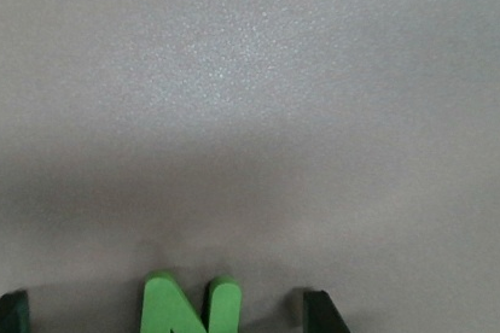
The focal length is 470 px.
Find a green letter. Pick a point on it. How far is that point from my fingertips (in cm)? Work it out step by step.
Where the fingertips would meet: at (167, 298), depth: about 16.4 cm
Green letter: at (167, 310), depth: about 14.3 cm
Ahead = object depth - fingertip depth = 14.3 - 16.4 = -2.1 cm
Right of the fingertips: about 0.1 cm
Down from the fingertips: about -0.4 cm
Distance = sqrt(ahead^2 + right^2 + down^2) = sqrt((-2.1)^2 + 0.1^2 + (-0.4)^2) = 2.1 cm
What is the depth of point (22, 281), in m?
0.146
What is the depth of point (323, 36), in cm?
15.0
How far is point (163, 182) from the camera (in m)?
0.148
